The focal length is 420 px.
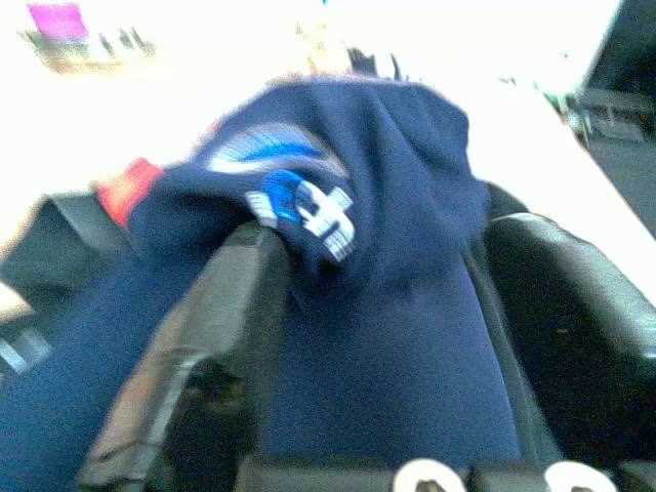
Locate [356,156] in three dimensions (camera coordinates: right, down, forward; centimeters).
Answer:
(0.8, -2.4, 11.6)

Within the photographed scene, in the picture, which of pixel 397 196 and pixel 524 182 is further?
pixel 524 182

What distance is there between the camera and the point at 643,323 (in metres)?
0.06

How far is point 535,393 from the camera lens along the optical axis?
0.248 feet

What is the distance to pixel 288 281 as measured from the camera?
0.276ft

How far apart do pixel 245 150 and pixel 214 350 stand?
0.222 ft

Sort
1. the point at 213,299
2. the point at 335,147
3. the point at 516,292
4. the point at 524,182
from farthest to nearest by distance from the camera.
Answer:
the point at 524,182, the point at 335,147, the point at 516,292, the point at 213,299

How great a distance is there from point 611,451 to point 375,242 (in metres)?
0.07

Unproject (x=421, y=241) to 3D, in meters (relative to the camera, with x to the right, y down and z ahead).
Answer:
(0.027, 0.000, 0.119)

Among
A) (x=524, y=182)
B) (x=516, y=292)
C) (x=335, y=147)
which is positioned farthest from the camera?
(x=524, y=182)

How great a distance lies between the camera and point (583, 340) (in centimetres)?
6.4

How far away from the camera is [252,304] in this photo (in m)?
0.06

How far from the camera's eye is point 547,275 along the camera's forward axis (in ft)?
0.24

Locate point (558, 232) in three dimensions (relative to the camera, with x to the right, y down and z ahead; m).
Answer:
(0.044, -0.002, 0.079)

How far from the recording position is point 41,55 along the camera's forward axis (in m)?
0.55

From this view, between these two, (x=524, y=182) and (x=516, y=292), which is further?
(x=524, y=182)

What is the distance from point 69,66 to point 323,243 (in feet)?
2.03

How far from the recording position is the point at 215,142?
0.382 ft

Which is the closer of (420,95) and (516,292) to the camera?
(516,292)

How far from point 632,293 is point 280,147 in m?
0.08

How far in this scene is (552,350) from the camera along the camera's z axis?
71 mm

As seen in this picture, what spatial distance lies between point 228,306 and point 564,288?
0.06m
